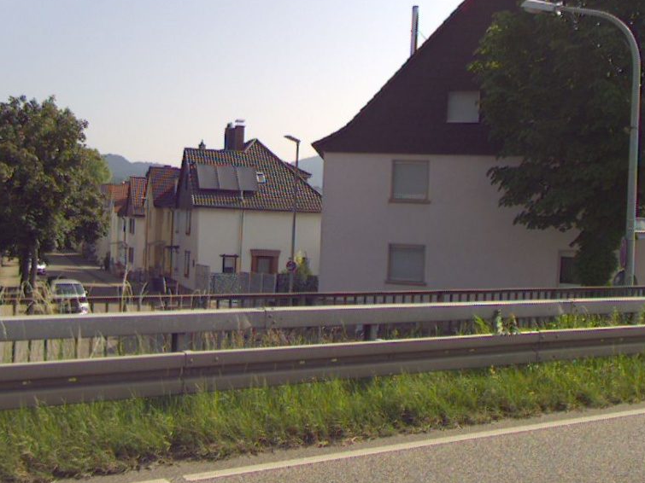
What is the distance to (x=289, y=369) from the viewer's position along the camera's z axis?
22.0 ft

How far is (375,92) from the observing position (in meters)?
31.5

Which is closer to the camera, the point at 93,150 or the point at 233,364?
the point at 233,364

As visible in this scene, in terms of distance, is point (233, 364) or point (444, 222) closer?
point (233, 364)

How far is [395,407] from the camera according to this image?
7.10 m

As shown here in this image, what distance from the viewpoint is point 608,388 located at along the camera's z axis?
29.3ft

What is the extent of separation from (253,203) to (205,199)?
3202mm

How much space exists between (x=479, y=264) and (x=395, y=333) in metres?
22.9

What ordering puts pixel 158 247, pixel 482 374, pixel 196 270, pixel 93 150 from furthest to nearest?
pixel 158 247, pixel 196 270, pixel 93 150, pixel 482 374

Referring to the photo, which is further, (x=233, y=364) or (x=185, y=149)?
(x=185, y=149)

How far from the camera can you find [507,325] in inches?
344

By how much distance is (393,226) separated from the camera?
3165cm

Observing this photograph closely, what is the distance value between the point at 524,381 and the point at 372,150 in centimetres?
2375

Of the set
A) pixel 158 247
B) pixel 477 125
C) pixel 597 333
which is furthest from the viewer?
pixel 158 247

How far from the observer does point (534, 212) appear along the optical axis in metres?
27.7

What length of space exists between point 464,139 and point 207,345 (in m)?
25.1

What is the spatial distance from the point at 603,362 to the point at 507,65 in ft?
60.0

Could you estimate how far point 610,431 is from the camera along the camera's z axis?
727 centimetres

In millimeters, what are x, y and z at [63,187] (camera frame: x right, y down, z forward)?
(-8749, -1767, 27491)

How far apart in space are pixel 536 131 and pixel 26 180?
1592 cm

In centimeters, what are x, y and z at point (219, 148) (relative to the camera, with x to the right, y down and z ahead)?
(-692, -592, 5518)

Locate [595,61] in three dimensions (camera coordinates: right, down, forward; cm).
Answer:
(737, -479, 2473)

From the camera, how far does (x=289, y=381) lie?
268 inches
